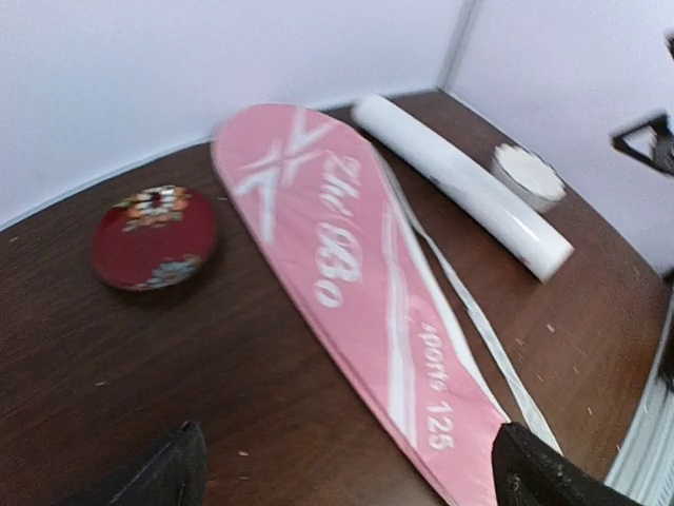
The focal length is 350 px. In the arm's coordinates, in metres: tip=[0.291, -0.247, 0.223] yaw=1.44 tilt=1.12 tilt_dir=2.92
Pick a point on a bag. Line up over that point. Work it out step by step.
Bag: pixel (463, 185)
Where the gripper would land: (303, 487)
Gap right in the picture ≈ 0.189 m
Gap up in the picture ≈ 0.364 m
Picture right, in the arm's axes = (cos(yaw), sin(yaw)) = (cos(1.44), sin(1.44)) = (0.130, 0.991)
Picture up, in the arm's axes = (-sin(yaw), cos(yaw)) = (-0.991, 0.130)
Move = gap right × picture right + gap up × picture up = 0.189 × (0.130, 0.991) + 0.364 × (-0.991, 0.130) = (-0.336, 0.235) m
Goal = tip + move = (0.291, -0.247) + (-0.336, 0.235) = (-0.045, -0.012) m
Length of the move = √((-0.336)² + 0.235²) = 0.410 m
Already lined up (within 0.02 m)? 0.410 ≥ 0.02, so no
